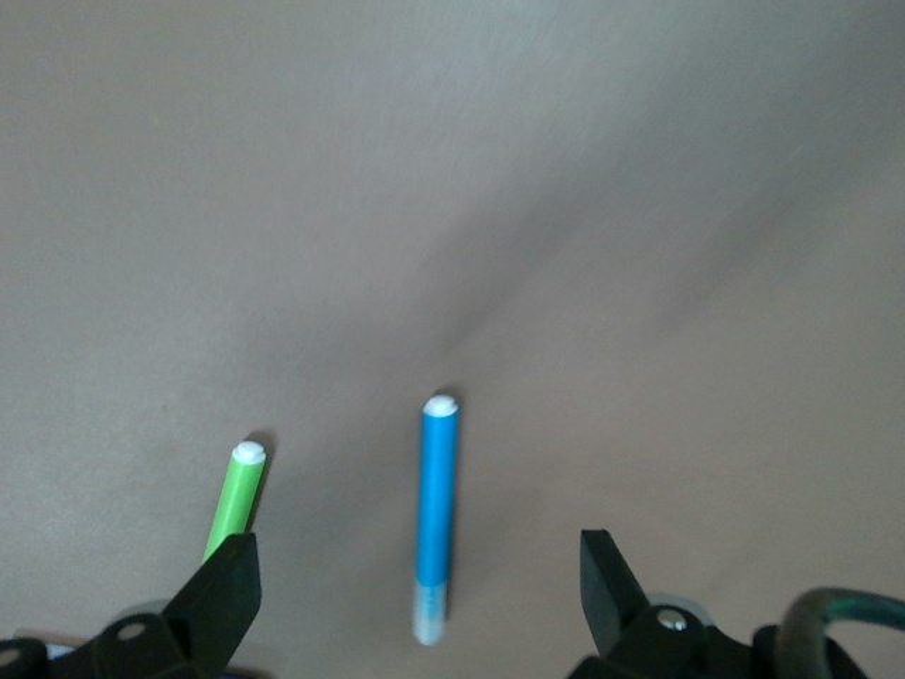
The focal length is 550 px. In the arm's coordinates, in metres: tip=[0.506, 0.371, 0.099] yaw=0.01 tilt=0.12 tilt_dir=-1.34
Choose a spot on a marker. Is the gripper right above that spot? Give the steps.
Marker: at (441, 410)
Where the gripper would land: (424, 429)
Gap right in the image ≈ 0.007 m
Gap up in the image ≈ 0.009 m
Image right, in the arm's axes = (cos(yaw), sin(yaw)) = (cos(0.01), sin(0.01)) = (1.000, 0.010)
Image up, in the arm's axes = (-sin(yaw), cos(yaw)) = (-0.010, 1.000)
Move = gap right · image right + gap up · image up = 0.007 · (1.000, 0.010) + 0.009 · (-0.010, 1.000) = (0.007, 0.009) m
Goal = tip + move = (0.506, 0.371) + (0.007, 0.009) = (0.513, 0.380) m
Distance to move = √(0.007² + 0.009²) = 0.011 m
Lined up (within 0.02 m)? 0.011 < 0.02, so yes
